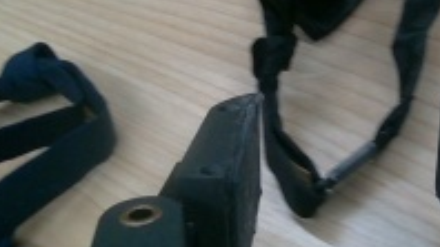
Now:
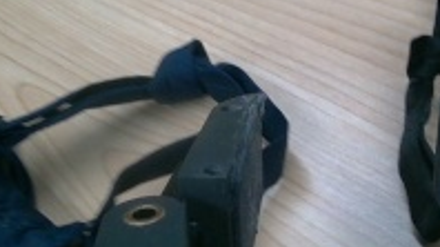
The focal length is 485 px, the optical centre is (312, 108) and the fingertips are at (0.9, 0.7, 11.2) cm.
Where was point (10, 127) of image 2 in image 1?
out of view
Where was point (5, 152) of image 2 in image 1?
out of view
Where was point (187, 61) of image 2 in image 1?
[30, 61]
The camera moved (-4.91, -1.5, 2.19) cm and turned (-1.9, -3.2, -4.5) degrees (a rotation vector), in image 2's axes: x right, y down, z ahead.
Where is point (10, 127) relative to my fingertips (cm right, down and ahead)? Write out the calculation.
Same point in image 1: out of view, so can't triangulate
Depth ≈ 14.4 cm
Right of the camera = (x - centre x) × depth / focal length = (10 - 312) × 14.4 / 485 = -9.0 cm
Down from the camera = (y - centre y) × depth / focal length = (127 - 108) × 14.4 / 485 = 0.6 cm
Offset = (right, down, depth) - fingertips = (-9.0, 0.6, 14.4) - (0.9, 0.7, 11.2) = (-9.9, -0.1, 3.2) cm
Between the fingers? no
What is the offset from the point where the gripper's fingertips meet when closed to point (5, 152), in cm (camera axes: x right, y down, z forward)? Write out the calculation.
Same point in image 1: out of view, so can't triangulate
Depth ≈ 14.9 cm
Right of the camera = (x - centre x) × depth / focal length = (5 - 312) × 14.9 / 485 = -9.4 cm
Down from the camera = (y - centre y) × depth / focal length = (152 - 108) × 14.9 / 485 = 1.4 cm
Offset = (right, down, depth) - fingertips = (-9.4, 1.4, 14.9) - (0.9, 0.7, 11.2) = (-10.3, 0.7, 3.7) cm
Between the fingers? no
